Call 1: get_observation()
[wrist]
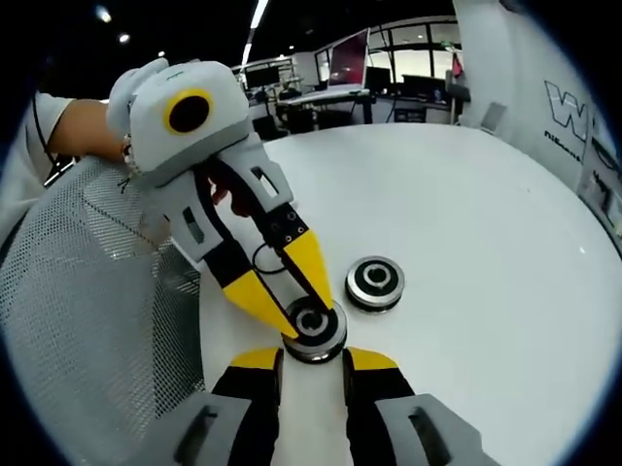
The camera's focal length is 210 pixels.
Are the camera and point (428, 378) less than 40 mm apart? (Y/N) N
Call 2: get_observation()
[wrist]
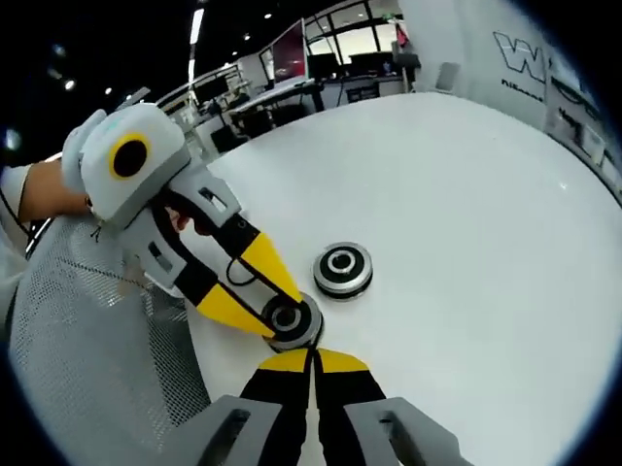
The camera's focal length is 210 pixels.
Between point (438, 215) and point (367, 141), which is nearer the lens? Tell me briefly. point (438, 215)
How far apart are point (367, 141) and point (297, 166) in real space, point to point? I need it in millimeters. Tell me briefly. Roughly 135 mm.
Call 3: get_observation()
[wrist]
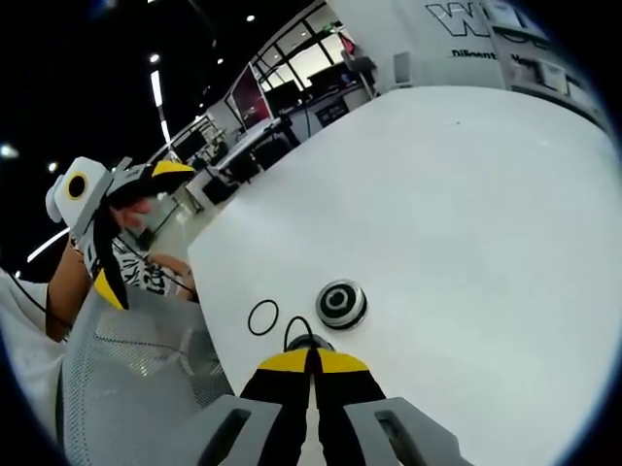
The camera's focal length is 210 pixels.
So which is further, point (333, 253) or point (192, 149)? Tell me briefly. Probably point (192, 149).
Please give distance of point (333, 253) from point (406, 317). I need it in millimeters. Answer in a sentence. It's about 111 mm.
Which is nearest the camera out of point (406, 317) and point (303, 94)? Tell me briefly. point (406, 317)
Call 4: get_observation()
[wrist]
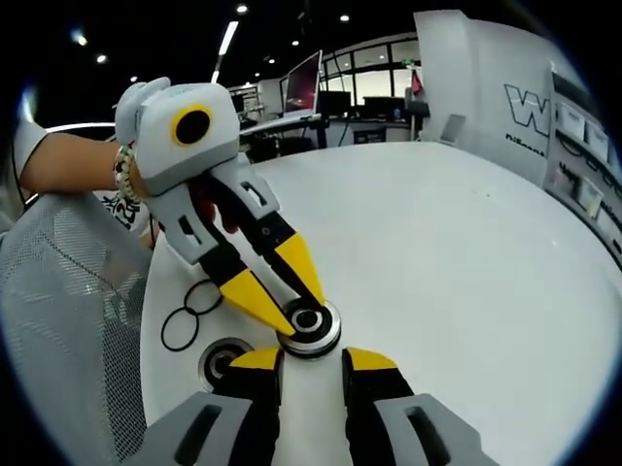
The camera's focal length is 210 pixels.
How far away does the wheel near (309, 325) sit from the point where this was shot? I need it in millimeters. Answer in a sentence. The depth is 121 mm.
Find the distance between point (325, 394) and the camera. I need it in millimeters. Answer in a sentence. I'd estimate 100 mm.
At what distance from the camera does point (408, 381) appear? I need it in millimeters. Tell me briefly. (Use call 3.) Roughly 111 mm.
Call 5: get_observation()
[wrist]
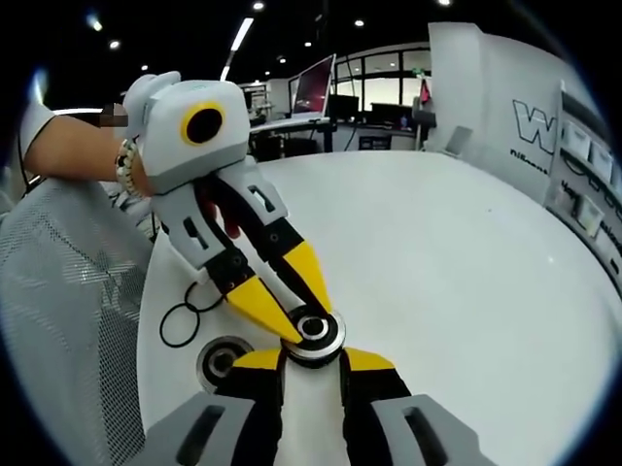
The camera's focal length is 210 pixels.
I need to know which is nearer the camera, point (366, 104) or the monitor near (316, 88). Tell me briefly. Closer: the monitor near (316, 88)
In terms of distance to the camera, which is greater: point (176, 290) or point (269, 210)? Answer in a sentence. Point (176, 290) is more distant.
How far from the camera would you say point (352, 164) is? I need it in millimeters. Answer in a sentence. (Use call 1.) I'd say 322 mm.
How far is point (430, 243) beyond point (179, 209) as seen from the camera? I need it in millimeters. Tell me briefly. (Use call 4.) Roughly 91 mm farther from the camera.
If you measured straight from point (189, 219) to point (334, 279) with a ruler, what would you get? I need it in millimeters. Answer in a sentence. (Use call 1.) It comes to 117 mm.
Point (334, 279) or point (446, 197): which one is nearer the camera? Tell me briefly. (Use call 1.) Point (334, 279), I think.
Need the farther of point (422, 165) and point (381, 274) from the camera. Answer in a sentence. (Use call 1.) I'd go with point (422, 165).
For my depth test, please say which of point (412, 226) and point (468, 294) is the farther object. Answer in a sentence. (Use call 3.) That would be point (412, 226).
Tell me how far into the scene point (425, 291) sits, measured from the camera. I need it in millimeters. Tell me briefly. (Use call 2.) Depth: 131 mm.
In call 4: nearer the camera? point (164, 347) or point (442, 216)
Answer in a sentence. Point (164, 347) is in front.
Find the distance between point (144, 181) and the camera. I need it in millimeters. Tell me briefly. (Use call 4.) Around 85 mm.
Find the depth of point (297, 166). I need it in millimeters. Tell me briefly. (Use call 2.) Close to 303 mm.
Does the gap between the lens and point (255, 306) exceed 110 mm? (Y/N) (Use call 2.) Y
